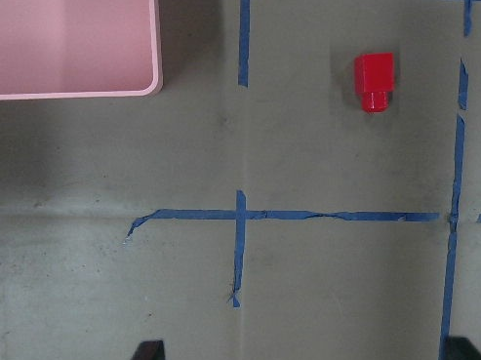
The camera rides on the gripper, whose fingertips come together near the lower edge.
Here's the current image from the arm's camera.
The z-distance from the camera to the red block @ (375, 78) is 447 mm.
To be in line with the red block @ (375, 78), the fingertips should slide 93 mm right.
